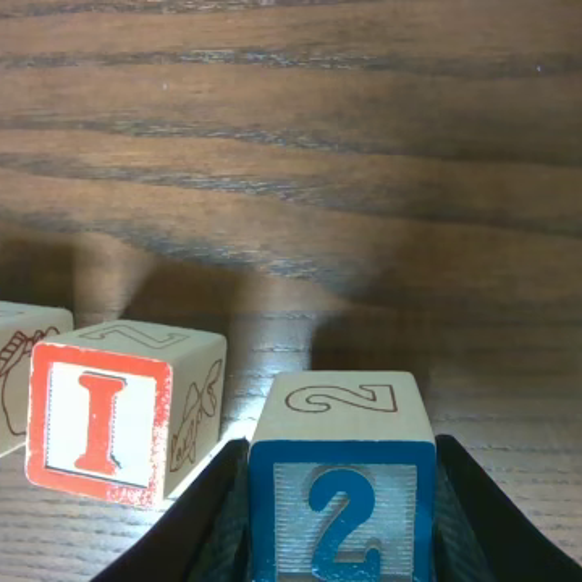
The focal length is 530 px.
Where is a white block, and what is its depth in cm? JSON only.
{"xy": [128, 374], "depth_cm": 9.9}
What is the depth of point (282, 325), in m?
0.125
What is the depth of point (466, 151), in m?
0.116
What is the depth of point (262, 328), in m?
0.126
